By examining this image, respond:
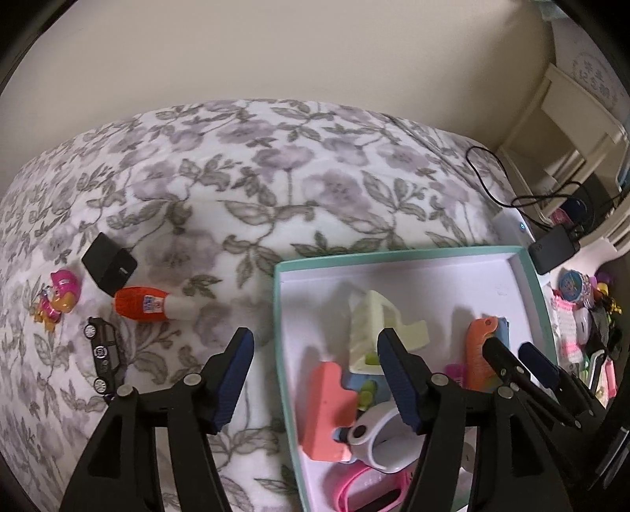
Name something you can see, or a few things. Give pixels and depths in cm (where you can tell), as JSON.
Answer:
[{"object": "black cube", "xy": [108, 262], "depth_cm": 15.0}, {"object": "black toy car", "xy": [102, 360]}, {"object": "teal-rimmed white tray", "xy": [394, 254], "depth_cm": 18.5}, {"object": "cream hair clip", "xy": [378, 327]}, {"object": "orange glue bottle", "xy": [152, 303], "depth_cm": 15.4}]

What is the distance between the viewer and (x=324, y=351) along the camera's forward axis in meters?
0.172

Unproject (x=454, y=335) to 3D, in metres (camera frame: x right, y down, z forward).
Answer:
(0.128, 0.059, 0.188)

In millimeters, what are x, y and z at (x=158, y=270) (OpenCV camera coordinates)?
(-138, 0, 184)

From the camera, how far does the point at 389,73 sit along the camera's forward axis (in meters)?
0.294

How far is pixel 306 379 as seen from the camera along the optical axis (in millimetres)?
162

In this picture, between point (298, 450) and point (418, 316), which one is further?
point (418, 316)

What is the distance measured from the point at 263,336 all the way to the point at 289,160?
19.1 cm

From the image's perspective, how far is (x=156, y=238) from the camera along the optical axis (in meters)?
0.195

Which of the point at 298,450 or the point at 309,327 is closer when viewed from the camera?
the point at 298,450

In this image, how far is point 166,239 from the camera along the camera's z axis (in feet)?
0.645

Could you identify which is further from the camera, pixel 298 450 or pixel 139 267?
pixel 139 267

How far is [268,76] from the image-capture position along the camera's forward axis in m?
0.296

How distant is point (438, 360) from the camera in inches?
6.94

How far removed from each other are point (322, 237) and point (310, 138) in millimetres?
152

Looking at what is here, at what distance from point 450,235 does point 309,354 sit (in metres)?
0.198

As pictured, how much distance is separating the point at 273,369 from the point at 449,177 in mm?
323

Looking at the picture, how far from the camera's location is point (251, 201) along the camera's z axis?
0.223m
